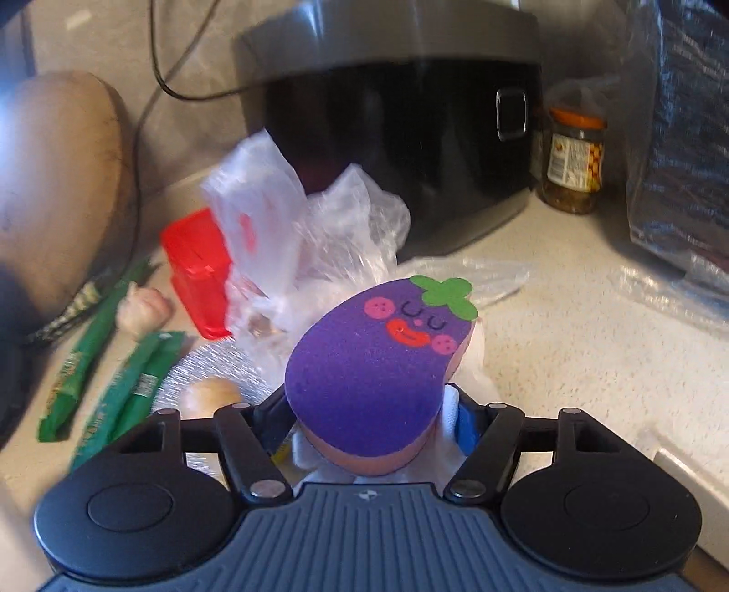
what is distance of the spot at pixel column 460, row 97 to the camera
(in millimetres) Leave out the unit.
194
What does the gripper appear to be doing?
It appears to be grasping or handling the purple eggplant-shaped item.
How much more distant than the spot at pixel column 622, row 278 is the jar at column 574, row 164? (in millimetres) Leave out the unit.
53
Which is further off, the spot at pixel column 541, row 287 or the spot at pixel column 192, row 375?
spot at pixel column 541, row 287
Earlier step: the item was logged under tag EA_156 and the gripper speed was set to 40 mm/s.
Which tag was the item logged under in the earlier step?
The item was logged under tag EA_156.
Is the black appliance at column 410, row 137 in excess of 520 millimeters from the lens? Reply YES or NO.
NO.
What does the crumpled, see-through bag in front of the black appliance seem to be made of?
Thin clear plastic
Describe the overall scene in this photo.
A gripper reaches over a cluttered, light speckled countertop, with a purple eggplant-shaped item with a smiling face between its fingers. Around it are crumpled clear plastic bags, a red container, green packets and a garlic bulb. A large black appliance and a glass jar stand toward the back.
